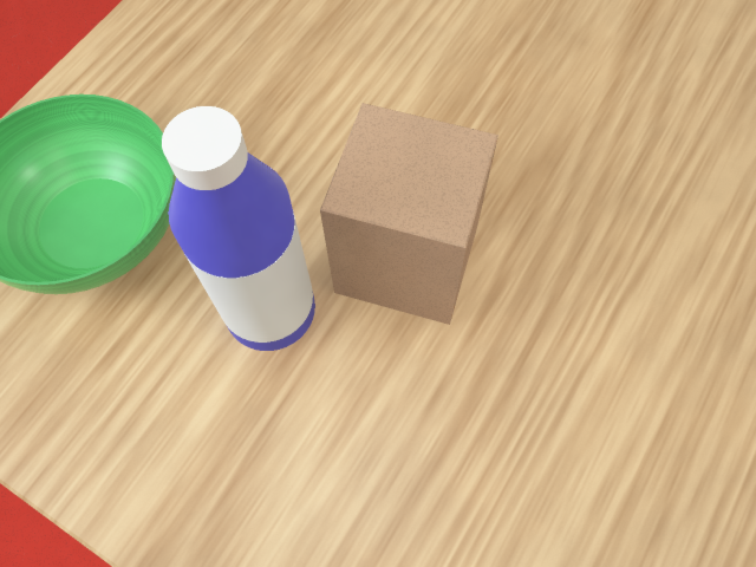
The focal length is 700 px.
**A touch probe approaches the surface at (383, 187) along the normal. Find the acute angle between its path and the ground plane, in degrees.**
90 degrees.

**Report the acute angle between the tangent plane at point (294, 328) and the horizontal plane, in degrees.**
90 degrees.

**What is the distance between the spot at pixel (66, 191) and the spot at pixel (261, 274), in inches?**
8.0 in.

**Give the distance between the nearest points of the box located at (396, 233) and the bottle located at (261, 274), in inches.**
0.5 in.

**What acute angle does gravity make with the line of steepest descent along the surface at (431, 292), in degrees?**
0 degrees.

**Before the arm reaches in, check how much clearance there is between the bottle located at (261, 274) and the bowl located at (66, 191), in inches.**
1.5 in.

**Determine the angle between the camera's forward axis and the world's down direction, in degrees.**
25 degrees.

